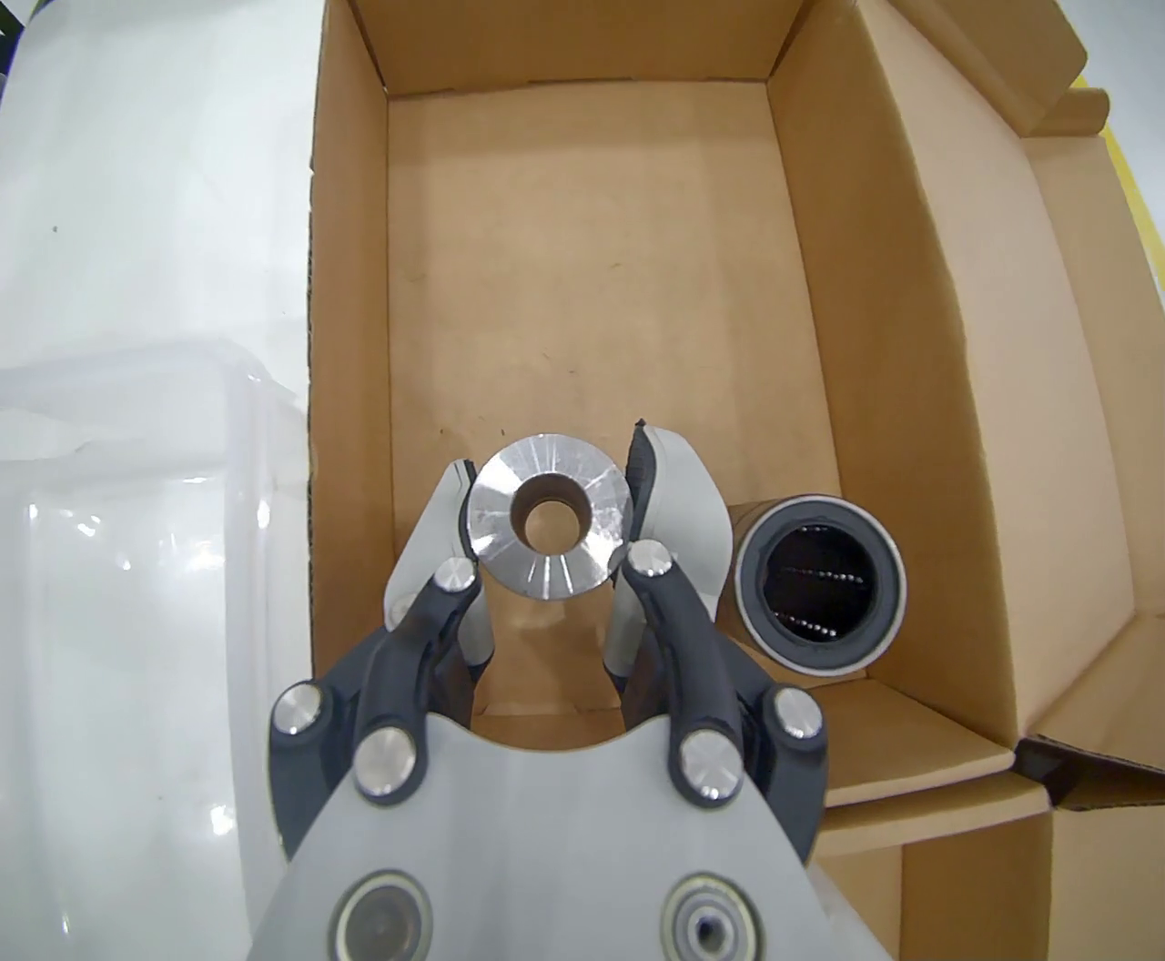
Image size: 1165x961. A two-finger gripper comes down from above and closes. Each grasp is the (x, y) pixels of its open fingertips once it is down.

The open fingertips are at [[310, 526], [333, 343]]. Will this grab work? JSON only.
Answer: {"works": true}

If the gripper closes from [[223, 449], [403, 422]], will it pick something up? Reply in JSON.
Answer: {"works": true}

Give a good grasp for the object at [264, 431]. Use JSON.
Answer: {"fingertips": [[304, 359], [322, 503]]}

